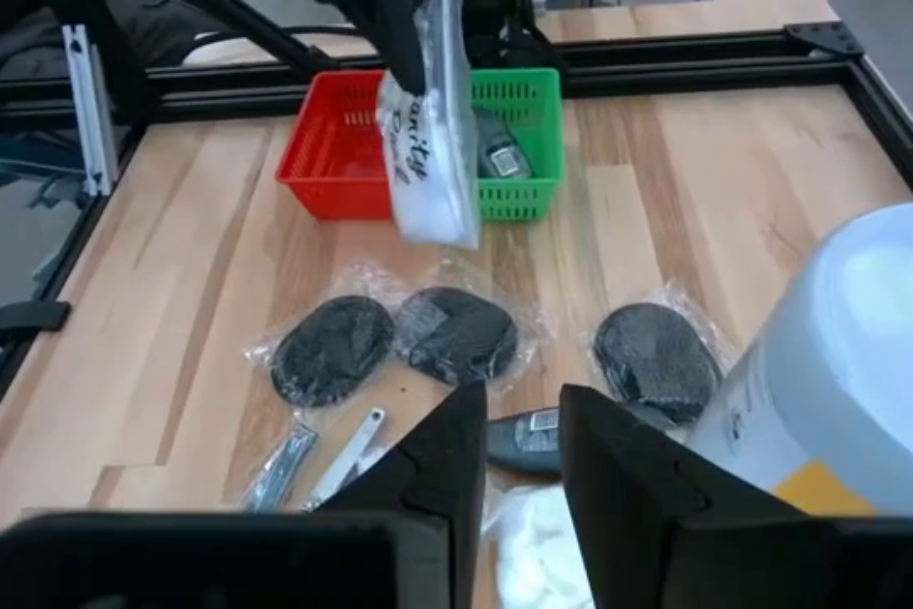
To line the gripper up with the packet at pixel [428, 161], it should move 29 millimetres left and 32 millimetres up.
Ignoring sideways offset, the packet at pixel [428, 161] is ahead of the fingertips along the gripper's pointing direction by 141 millimetres.
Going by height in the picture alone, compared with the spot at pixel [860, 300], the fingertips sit lower.
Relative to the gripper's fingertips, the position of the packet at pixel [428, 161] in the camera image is higher.
